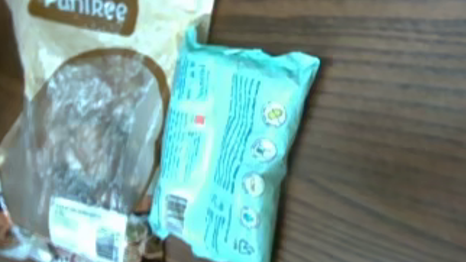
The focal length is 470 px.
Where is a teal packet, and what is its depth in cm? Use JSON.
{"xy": [242, 87], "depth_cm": 23.3}
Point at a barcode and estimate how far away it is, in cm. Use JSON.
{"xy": [177, 203], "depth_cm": 26.7}
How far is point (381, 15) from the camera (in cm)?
22.5
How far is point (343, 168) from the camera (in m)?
0.240
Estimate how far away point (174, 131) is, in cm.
26.0
